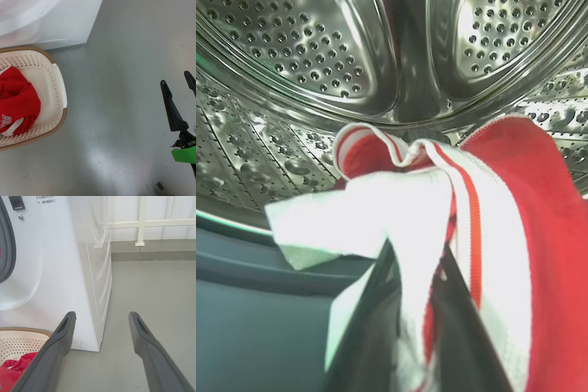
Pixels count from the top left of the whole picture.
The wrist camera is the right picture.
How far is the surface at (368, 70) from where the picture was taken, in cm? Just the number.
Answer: 40.7
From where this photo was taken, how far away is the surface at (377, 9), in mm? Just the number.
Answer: 366
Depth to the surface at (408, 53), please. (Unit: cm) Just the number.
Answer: 39.4
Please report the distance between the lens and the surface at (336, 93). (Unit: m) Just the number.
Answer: 0.413
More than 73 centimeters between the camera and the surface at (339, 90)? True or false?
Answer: false
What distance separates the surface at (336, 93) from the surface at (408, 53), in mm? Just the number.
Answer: 102
